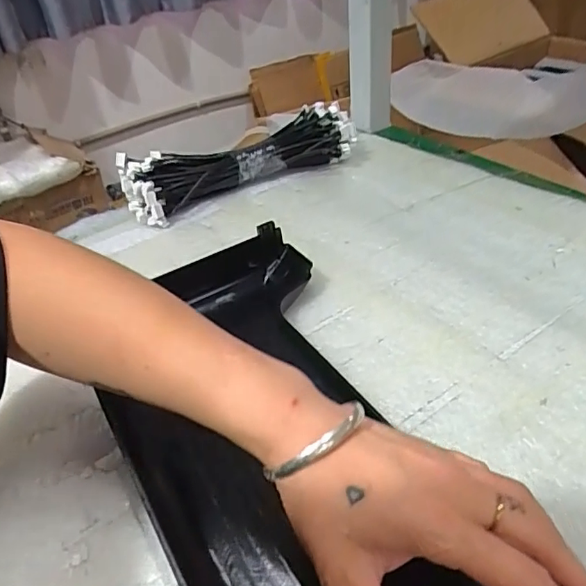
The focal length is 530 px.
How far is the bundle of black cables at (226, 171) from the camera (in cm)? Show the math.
Endpoints: (122, 192), (356, 134)
Actual span ≈ 27.3 cm
Span in pixels = sqrt((356 - 122)^2 + (192 - 134)^2) = 241 px
Distance = focal length * actual span / span in pixels = 530 * 27.3 / 241 = 60.0 cm
